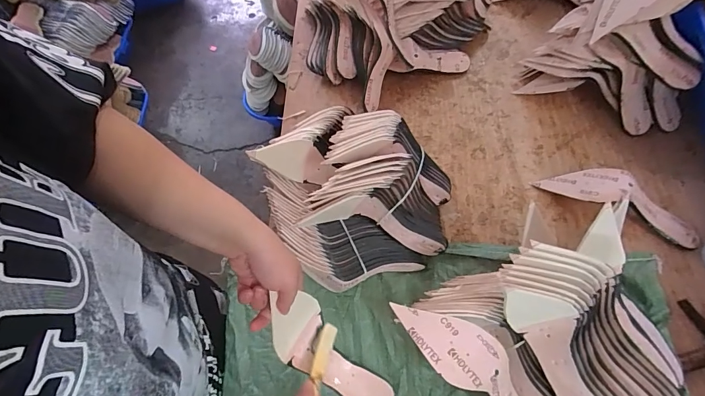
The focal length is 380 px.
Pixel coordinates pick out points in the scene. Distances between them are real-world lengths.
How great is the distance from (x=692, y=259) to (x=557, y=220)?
0.203 m

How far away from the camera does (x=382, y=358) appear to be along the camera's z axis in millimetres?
561

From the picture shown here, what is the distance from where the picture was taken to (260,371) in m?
0.557

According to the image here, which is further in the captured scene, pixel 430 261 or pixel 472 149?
pixel 472 149

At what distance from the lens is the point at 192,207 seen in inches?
14.99

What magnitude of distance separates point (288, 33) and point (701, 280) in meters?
1.352

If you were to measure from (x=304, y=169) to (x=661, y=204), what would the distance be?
2.002ft

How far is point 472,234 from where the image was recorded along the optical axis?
65.3 cm

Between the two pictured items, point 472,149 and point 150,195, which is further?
point 472,149

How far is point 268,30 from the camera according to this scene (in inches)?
51.92

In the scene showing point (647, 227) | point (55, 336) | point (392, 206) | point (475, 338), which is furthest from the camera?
point (647, 227)

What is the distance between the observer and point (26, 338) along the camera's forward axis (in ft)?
0.600

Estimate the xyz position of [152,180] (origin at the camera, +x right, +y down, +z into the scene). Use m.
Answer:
(-0.194, -0.017, 0.366)

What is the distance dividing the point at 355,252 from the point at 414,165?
0.162 meters

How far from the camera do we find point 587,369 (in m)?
0.458

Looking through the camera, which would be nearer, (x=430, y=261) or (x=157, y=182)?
(x=157, y=182)

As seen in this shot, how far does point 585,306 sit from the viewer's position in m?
0.445

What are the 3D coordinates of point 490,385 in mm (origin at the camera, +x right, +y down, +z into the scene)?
(166, 225, 454)

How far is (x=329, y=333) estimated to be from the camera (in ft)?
1.701

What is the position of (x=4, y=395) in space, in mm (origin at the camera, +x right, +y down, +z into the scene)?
(-161, 91, 175)

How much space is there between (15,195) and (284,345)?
1.179ft

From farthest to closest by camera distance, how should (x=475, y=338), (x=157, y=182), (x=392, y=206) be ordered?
(x=392, y=206) > (x=475, y=338) > (x=157, y=182)

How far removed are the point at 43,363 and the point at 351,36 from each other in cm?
71.4
